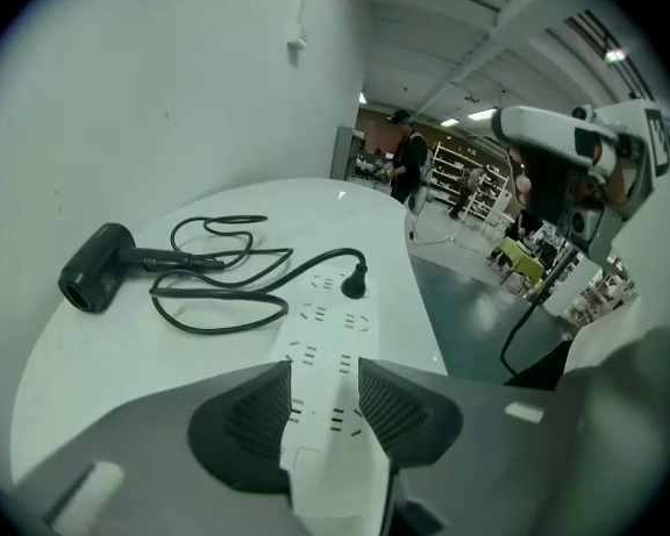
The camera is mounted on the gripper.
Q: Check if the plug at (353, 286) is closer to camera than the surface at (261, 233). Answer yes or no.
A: Yes
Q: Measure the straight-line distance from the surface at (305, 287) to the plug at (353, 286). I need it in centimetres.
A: 5.5 centimetres
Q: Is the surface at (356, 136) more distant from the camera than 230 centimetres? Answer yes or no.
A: No
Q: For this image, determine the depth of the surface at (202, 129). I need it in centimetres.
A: 30.1 centimetres
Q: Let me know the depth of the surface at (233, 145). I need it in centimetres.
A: 42.4 centimetres
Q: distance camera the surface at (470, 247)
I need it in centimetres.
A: 281.0 centimetres
